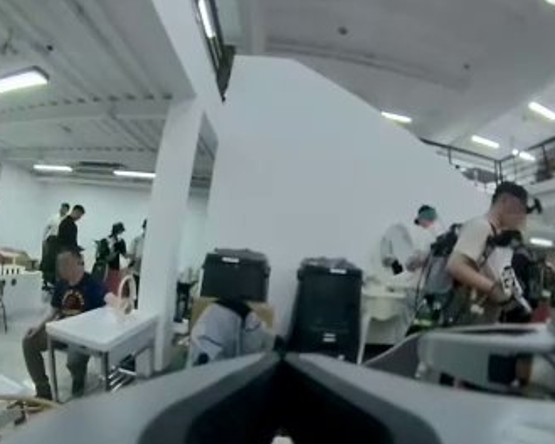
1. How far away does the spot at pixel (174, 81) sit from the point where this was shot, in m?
1.764
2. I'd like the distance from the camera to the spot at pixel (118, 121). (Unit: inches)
112.9
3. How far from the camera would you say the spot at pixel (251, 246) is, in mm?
2714
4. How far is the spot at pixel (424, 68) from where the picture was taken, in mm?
5081
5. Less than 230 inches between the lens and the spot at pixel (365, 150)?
yes
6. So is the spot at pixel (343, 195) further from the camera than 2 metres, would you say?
yes
